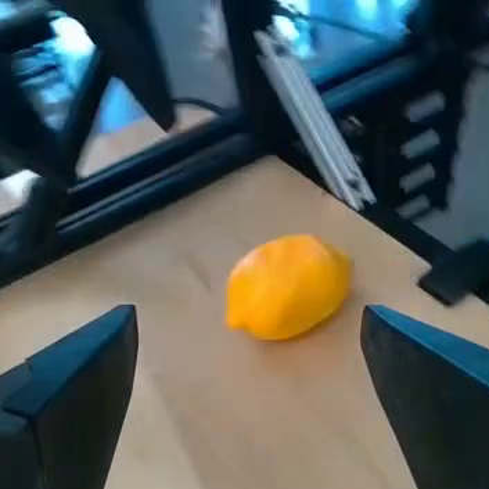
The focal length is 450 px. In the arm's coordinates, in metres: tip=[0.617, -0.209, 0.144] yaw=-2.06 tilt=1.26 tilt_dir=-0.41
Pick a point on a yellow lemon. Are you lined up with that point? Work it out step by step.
Yellow lemon: at (288, 279)
Spot straight below the gripper: below the image
Gap right in the image ≈ 0.011 m
Gap up in the image ≈ 0.108 m
Image right, in the arm's axes = (cos(yaw), sin(yaw)) = (cos(-2.06), sin(-2.06)) = (-0.470, -0.883)
Image up, in the arm's axes = (-sin(yaw), cos(yaw)) = (0.883, -0.470)
Move = gap right · image right + gap up · image up = 0.011 · (-0.470, -0.883) + 0.108 · (0.883, -0.470) = (0.090, -0.060) m
Goal = tip + move = (0.617, -0.209) + (0.090, -0.060) = (0.707, -0.269) m
Length of the move = √(0.090² + (-0.060)²) = 0.108 m
Lined up (within 0.02 m)? 0.108 ≥ 0.02, so no
